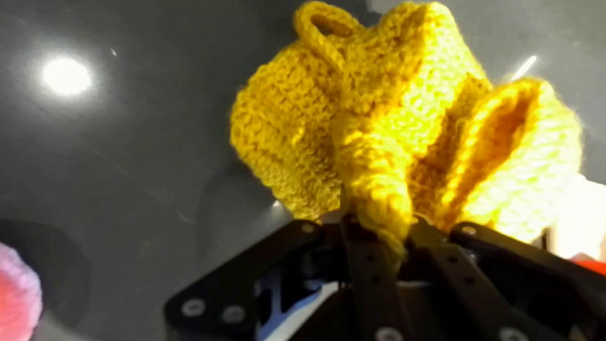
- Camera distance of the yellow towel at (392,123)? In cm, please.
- about 15.0 cm
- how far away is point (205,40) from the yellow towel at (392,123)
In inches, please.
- about 4.7 in
